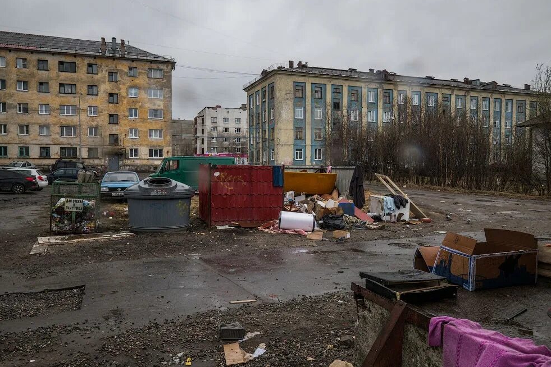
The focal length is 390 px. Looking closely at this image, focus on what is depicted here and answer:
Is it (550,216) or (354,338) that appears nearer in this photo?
(354,338)

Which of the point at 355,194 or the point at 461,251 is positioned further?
the point at 355,194

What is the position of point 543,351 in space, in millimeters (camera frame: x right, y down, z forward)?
(1524, 952, 2199)

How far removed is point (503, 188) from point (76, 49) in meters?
50.0

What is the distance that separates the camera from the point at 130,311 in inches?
198

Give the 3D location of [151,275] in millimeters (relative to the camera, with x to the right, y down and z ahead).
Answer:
(-2189, 1637, 6827)

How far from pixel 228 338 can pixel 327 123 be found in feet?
149

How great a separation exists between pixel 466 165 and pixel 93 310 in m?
27.7

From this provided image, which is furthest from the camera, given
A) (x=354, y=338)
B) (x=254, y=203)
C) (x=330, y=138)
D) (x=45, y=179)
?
(x=330, y=138)

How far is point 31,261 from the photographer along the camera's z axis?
7856 millimetres

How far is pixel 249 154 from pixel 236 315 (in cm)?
6112

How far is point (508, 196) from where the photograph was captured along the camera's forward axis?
21.7 meters

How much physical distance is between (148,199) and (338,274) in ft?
20.1

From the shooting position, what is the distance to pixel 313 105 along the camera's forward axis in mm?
54677

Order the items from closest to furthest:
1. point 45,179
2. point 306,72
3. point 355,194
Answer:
point 355,194, point 45,179, point 306,72

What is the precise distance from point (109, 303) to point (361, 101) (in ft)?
182

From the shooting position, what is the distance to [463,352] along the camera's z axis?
7.72ft

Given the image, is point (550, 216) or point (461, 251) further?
point (550, 216)

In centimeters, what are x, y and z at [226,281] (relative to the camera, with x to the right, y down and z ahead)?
(-83, 164, 645)

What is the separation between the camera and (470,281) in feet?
12.4

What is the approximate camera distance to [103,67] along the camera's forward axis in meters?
48.9

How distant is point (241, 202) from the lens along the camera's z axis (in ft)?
40.1

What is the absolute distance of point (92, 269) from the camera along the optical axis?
729 centimetres
